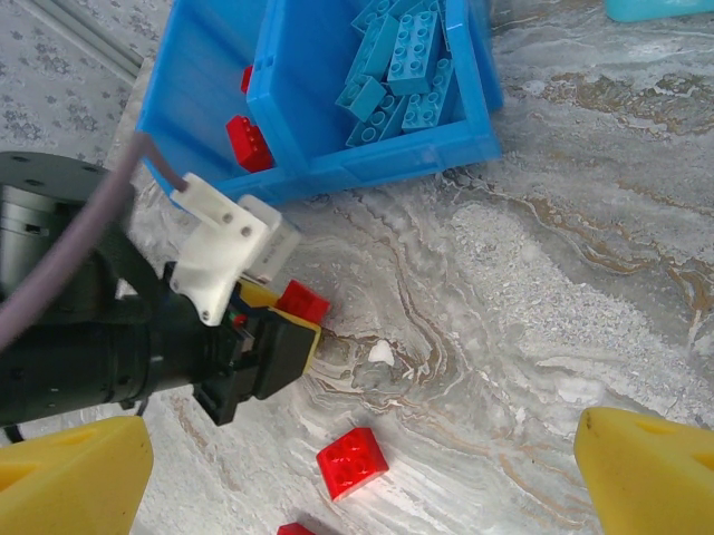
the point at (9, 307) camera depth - 0.169 m
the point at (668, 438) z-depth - 0.074 m
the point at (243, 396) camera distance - 0.272 m
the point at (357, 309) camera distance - 0.348 m
